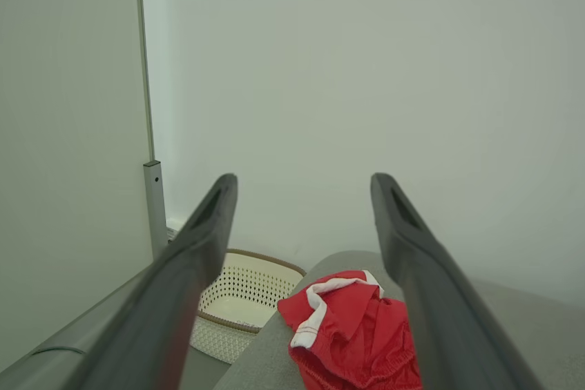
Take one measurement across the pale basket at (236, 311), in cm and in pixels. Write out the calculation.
True size ≈ 24.0 cm
Opposite edges: (210, 355), (269, 257)
Size in the image = √((269 - 210)² + (355 - 257)²) = 114 px
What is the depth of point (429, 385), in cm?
6.2
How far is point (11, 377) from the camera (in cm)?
61.0
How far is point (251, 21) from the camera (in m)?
0.732
